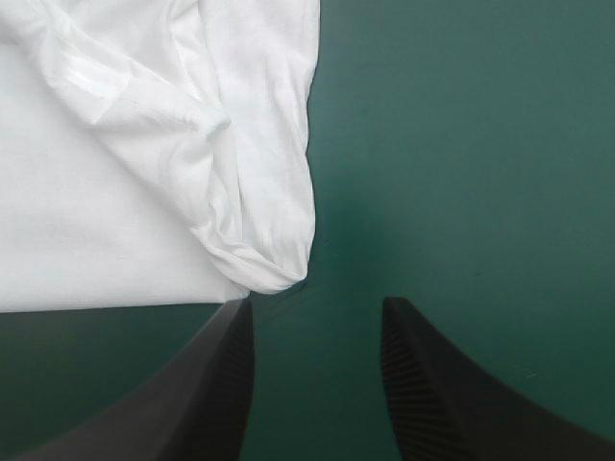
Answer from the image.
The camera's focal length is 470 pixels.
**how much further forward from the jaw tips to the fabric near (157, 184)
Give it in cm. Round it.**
approx. 17 cm

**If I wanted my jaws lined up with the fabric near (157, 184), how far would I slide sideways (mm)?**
left by 92 mm

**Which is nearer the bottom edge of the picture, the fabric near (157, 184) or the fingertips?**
the fingertips

